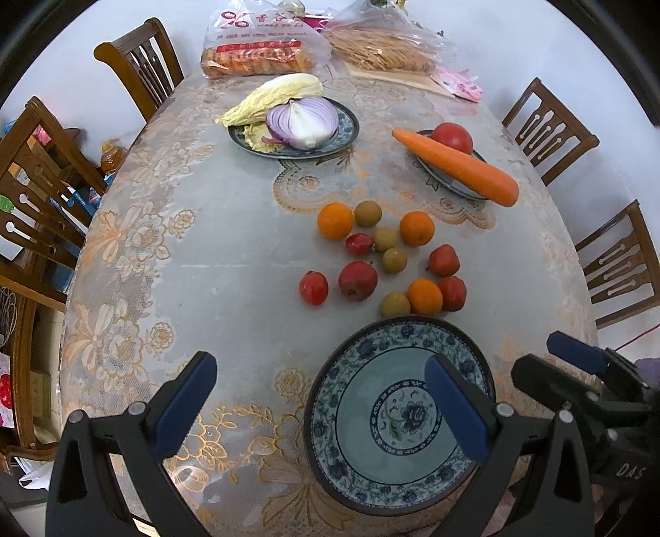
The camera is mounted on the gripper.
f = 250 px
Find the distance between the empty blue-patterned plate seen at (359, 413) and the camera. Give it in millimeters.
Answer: 180 mm.
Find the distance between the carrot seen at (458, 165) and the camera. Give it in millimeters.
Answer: 252 mm.
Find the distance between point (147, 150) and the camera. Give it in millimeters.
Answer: 279 mm.
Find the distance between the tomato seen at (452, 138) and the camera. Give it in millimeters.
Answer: 273 mm.
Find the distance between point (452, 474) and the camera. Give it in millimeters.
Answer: 153 mm.
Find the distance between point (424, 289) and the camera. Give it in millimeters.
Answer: 204 mm.
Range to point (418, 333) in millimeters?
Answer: 204 mm.
